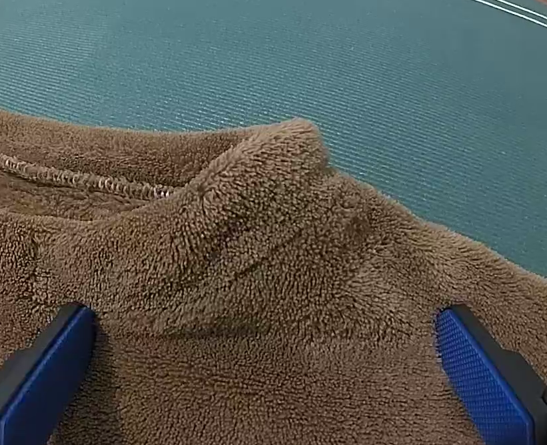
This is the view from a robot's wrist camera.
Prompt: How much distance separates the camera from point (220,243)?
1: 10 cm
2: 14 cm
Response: 1: 10 cm

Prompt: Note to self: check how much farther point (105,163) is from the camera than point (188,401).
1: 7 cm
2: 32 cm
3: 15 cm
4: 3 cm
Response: 4: 3 cm

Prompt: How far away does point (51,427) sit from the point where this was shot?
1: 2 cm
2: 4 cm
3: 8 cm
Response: 3: 8 cm

